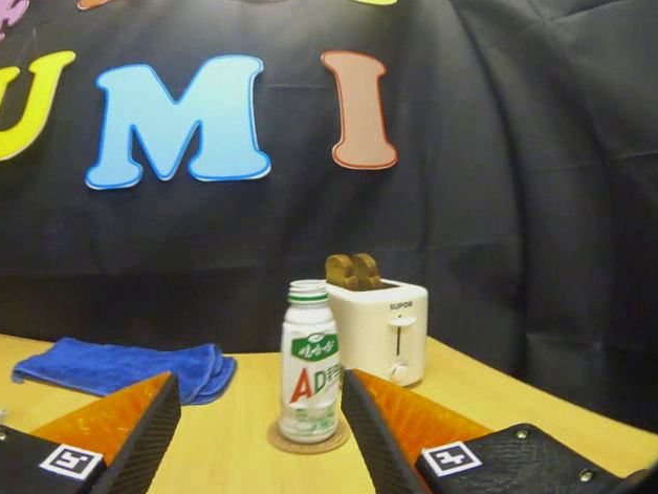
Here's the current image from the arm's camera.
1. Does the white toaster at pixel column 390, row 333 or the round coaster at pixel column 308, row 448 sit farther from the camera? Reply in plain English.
Of the pair the white toaster at pixel column 390, row 333 and the round coaster at pixel column 308, row 448, the one farther out is the white toaster.
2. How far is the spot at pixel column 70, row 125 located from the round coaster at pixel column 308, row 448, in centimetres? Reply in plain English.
The segment joining the spot at pixel column 70, row 125 and the round coaster at pixel column 308, row 448 has a length of 73.7 centimetres.
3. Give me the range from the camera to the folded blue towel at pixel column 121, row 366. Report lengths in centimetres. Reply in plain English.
The depth at the folded blue towel at pixel column 121, row 366 is 41.0 centimetres.
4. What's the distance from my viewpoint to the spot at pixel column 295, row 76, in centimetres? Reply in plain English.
In camera coordinates, the spot at pixel column 295, row 76 has a depth of 61.5 centimetres.
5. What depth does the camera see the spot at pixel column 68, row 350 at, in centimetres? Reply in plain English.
The distance between the lens and the spot at pixel column 68, row 350 is 42.8 centimetres.
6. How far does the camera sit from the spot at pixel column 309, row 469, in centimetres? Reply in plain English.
The distance from the camera to the spot at pixel column 309, row 469 comes out to 26.8 centimetres.
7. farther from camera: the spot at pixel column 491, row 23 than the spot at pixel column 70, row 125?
Yes.
